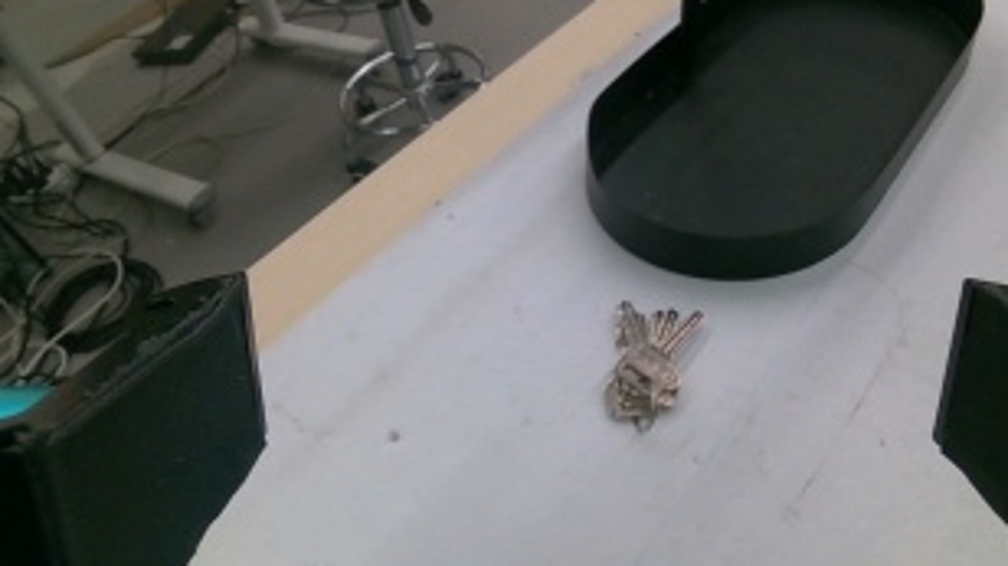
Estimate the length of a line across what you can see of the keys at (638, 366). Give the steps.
Actual size ≈ 2.8 cm
Endpoints: (616, 363), (681, 372)
Apparent size = √((681 - 616)² + (372 - 363)²) = 66 px
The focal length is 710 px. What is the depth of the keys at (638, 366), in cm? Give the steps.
Depth = focal length × actual size / apparent size = 710 × 2.8 / 66 = 30.1 cm
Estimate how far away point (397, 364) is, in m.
0.336
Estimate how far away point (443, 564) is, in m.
0.268
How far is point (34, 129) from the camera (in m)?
1.942
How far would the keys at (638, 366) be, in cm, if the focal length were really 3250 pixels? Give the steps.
Depth = focal length × actual size / apparent size = 3250 × 2.8 / 66 = 137.9 cm
